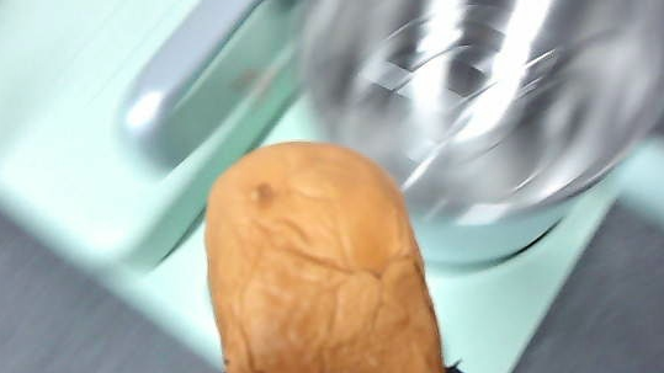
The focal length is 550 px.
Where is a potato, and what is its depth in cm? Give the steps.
Position in the image: (327, 344)
Opposite edges: (224, 366), (438, 328)
Apparent span = sqrt((438 - 224)**2 + (366 - 328)**2) = 217 px
True span ~ 4.3 cm
Depth = focal length * true span / apparent span = 550 * 4.3 / 217 = 10.9 cm
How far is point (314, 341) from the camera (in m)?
0.10
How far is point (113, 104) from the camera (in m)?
0.29
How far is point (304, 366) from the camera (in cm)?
10.3
